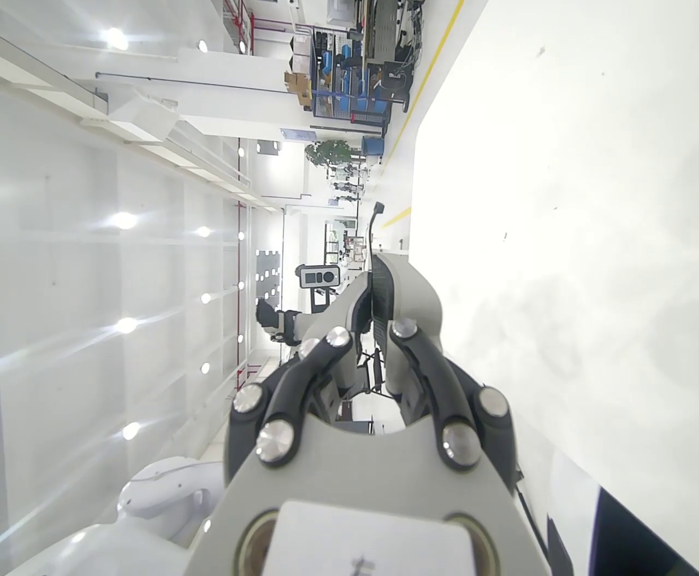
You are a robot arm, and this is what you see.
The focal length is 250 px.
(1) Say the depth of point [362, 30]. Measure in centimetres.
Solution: 344.2 cm
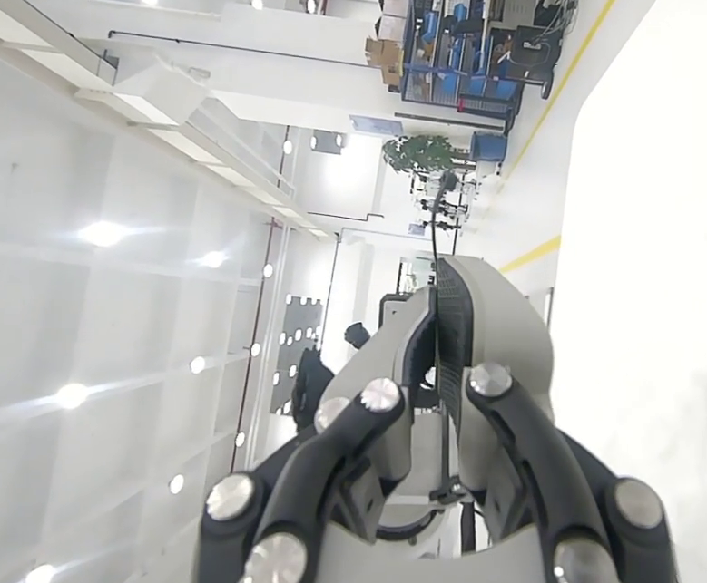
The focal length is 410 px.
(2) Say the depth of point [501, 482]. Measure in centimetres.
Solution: 8.9 cm
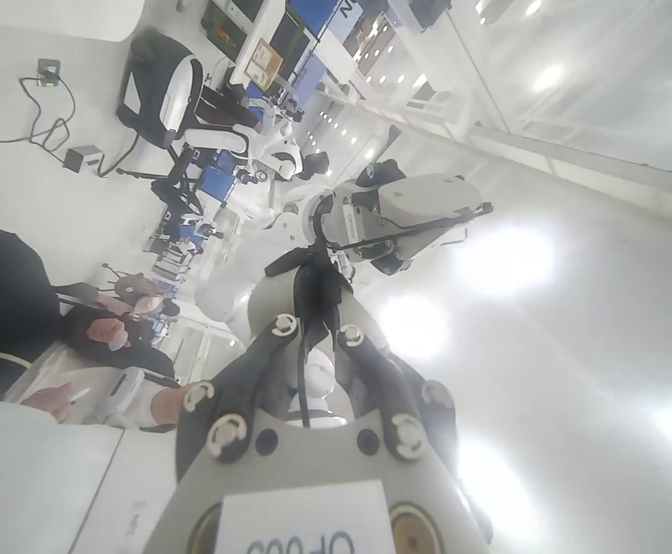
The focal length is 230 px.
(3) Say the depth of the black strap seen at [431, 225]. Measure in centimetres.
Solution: 12.5 cm
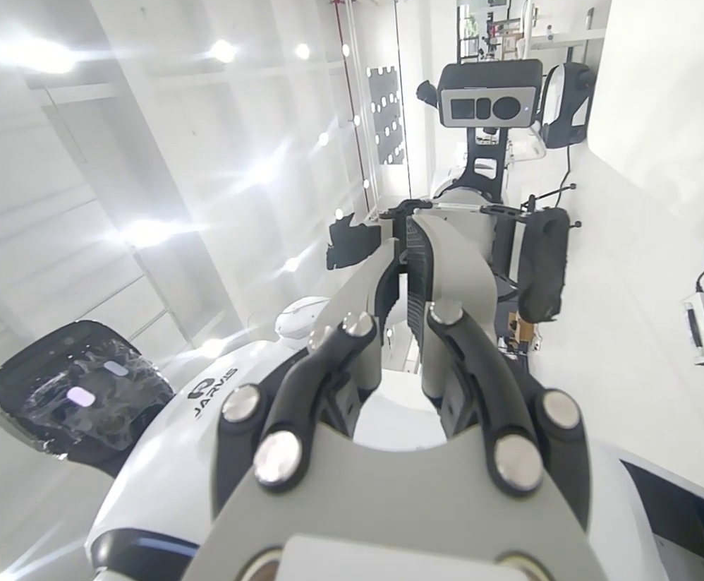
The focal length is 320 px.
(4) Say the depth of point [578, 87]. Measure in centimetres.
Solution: 187.4 cm
